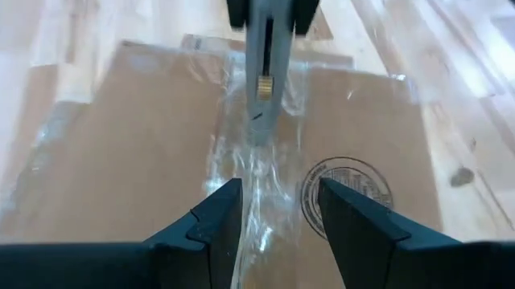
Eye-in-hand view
[request] I need to center on the cardboard at 118,187. Shift left or right?
[reply] Left.
[request] Please estimate how far the cardboard at 118,187 lies ahead of the gripper tips along its pointing axis.
[reply] 0.103 m.
